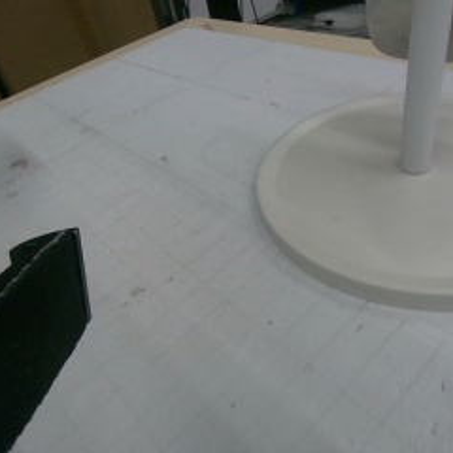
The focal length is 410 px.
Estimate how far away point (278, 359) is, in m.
0.195
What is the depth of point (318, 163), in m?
0.287
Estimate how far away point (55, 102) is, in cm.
49.9
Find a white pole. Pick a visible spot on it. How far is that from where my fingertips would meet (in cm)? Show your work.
Where the fingertips would meet: at (270, 249), depth ≈ 11.2 cm
White pole: at (431, 27), depth ≈ 20.4 cm
Ahead = object depth - fingertip depth = 20.4 - 11.2 = 9.2 cm
Right of the fingertips ≈ 8.8 cm
Down from the fingertips ≈ -10.6 cm
Distance = √(ahead² + right² + down²) = √(9.2² + 8.8² + (-10.6)²) = 16.6 cm
